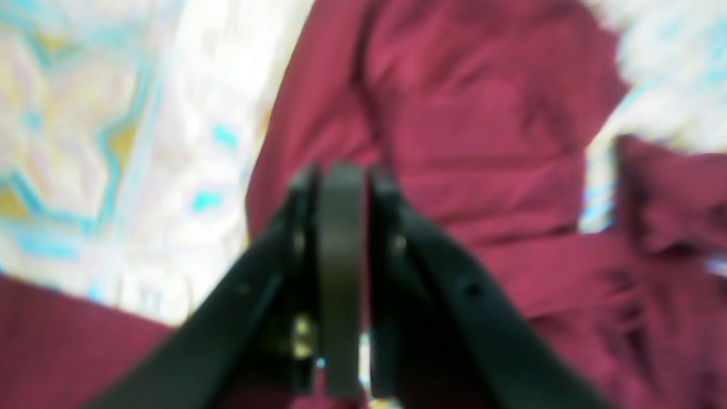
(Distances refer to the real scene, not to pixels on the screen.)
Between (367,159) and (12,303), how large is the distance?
6.47 inches

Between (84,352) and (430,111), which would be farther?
(430,111)

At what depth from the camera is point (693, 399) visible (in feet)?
1.099

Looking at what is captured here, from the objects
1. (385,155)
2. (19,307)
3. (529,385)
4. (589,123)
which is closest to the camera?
(529,385)

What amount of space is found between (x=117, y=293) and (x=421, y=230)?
0.165 metres

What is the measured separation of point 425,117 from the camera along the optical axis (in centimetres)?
28.7

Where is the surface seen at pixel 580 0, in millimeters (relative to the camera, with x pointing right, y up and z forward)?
(144, 135, 370)

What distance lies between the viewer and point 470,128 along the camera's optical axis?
296 mm

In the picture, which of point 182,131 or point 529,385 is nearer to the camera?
point 529,385

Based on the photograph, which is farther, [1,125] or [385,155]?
[385,155]

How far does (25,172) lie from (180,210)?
0.061 metres

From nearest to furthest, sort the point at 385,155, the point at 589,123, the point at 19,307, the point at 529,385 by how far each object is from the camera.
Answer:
the point at 529,385, the point at 19,307, the point at 385,155, the point at 589,123

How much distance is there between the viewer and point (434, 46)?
0.301m

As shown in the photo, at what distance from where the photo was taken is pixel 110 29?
238mm

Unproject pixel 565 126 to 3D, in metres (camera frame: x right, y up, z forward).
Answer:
(0.120, 0.046, 0.326)

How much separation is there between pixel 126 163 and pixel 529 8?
0.830ft

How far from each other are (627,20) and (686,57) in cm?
6.2

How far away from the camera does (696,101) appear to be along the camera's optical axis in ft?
1.339

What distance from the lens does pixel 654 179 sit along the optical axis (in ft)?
1.196

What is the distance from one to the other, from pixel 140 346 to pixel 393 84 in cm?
17.5

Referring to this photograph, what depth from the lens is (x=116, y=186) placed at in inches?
8.82

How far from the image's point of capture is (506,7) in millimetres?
333

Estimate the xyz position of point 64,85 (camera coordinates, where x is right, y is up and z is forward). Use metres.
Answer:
(-0.125, 0.049, 0.225)
